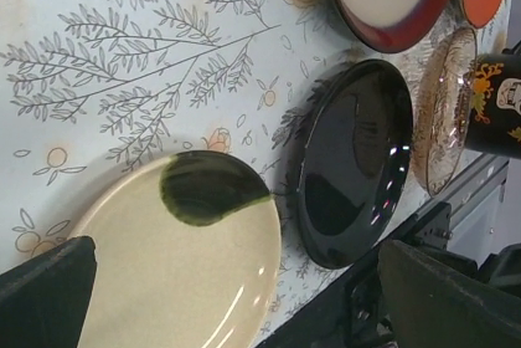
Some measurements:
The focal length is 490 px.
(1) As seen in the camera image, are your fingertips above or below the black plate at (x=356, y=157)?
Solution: below
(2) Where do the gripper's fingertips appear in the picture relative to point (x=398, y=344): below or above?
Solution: above
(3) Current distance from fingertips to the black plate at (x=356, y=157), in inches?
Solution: 8.9
